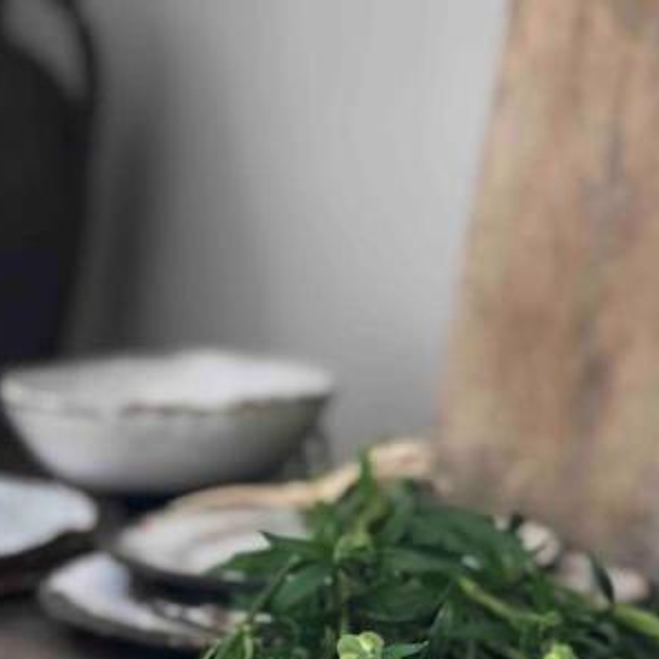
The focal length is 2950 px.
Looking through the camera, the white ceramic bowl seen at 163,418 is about 4ft away.
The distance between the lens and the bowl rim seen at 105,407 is 4ft.
